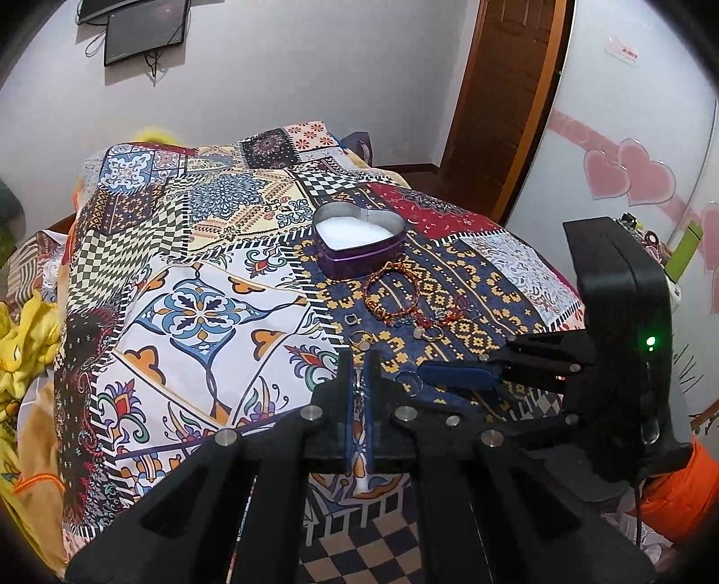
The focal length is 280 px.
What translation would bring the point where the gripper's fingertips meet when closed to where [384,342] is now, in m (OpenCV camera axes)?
(0.019, 0.006, 0.084)

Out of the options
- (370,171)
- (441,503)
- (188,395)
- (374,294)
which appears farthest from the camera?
(370,171)

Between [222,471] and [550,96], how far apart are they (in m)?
1.355

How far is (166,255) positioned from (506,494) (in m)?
0.321

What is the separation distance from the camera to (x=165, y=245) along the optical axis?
10.21 inches

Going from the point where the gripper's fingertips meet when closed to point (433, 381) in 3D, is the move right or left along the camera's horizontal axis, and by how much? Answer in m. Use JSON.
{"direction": "right", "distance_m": 0.051}

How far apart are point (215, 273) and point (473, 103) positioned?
6.980ft

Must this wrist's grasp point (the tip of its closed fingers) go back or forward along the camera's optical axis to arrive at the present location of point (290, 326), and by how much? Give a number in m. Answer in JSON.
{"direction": "forward", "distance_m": 0.085}

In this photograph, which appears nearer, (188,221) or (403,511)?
(403,511)

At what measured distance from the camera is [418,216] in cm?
35.3

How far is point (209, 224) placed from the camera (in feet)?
0.999

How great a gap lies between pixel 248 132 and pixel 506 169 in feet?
5.271

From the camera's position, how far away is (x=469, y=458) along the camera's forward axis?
61mm

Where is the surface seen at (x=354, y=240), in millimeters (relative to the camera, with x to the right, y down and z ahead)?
(-6, -52, 282)

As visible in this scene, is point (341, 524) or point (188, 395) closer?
point (341, 524)

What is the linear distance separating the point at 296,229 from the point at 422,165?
212.3cm

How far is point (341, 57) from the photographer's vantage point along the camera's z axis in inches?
45.13

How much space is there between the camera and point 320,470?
0.216 feet

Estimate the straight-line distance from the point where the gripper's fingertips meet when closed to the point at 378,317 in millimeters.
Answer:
101

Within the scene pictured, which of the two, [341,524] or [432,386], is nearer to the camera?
[341,524]

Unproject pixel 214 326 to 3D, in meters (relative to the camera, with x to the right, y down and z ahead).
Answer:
(-0.107, 0.026, 0.180)

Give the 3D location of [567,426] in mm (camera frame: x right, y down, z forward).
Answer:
(89, 59, 83)

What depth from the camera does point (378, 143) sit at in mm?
1745

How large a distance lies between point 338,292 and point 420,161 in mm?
2198

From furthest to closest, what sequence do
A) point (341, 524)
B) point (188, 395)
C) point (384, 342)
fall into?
1. point (384, 342)
2. point (188, 395)
3. point (341, 524)

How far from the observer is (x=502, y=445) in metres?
0.063

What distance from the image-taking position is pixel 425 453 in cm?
6.3
